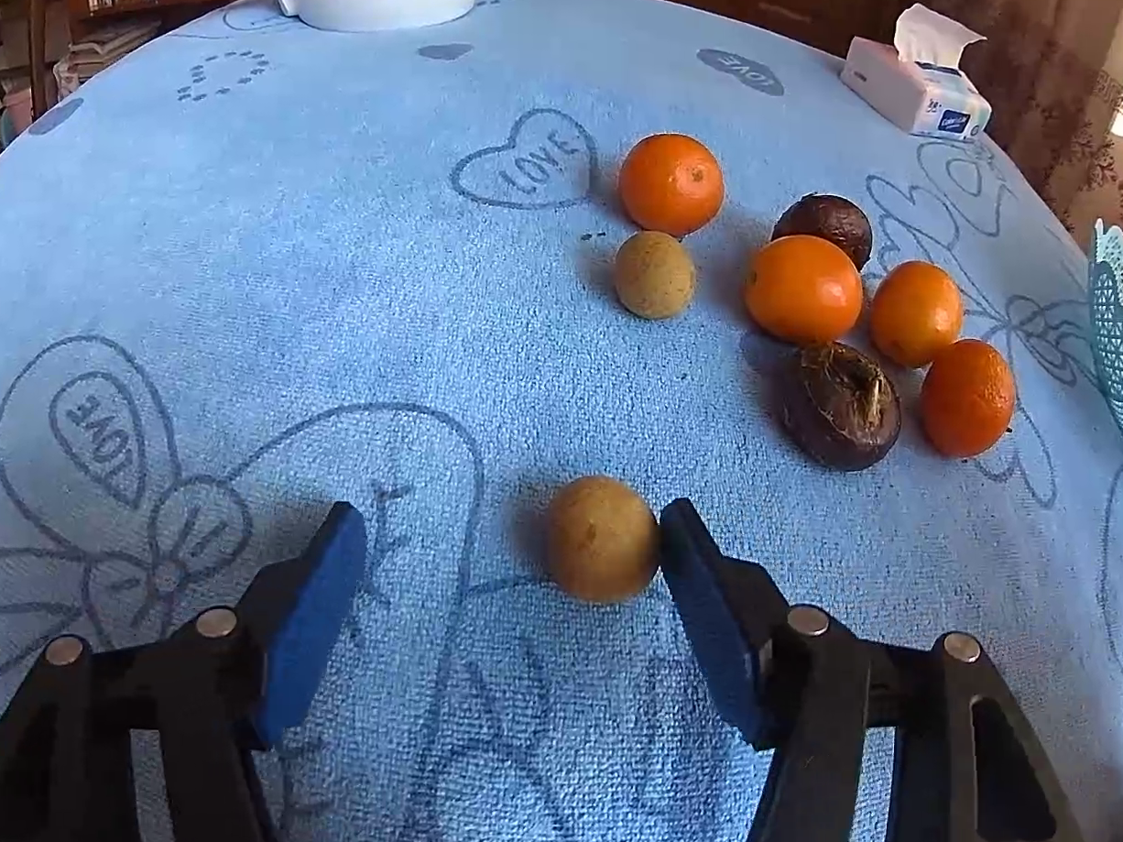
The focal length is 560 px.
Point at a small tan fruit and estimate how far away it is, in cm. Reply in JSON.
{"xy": [652, 265], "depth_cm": 16.3}
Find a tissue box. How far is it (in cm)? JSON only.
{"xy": [927, 100], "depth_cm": 31.1}
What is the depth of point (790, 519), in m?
0.135
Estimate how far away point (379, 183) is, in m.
0.207
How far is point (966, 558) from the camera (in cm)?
12.7
